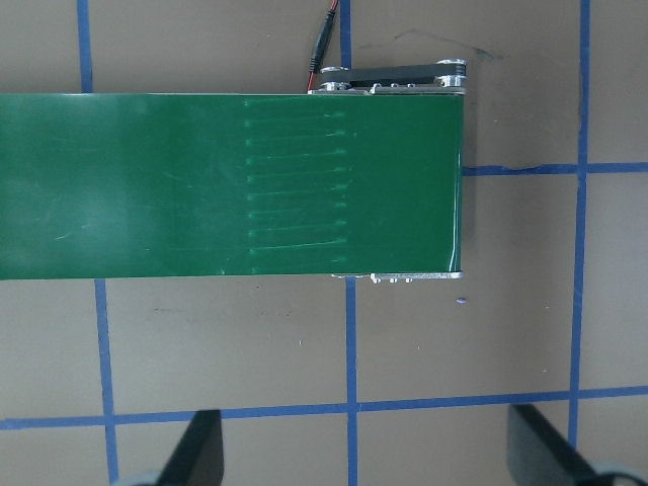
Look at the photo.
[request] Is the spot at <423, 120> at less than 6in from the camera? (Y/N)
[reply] N.
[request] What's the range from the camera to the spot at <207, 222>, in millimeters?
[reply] 387
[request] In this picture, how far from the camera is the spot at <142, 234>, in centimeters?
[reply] 38.5
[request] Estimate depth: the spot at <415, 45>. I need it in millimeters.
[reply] 450
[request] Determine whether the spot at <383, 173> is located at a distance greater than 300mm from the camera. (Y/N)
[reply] Y.
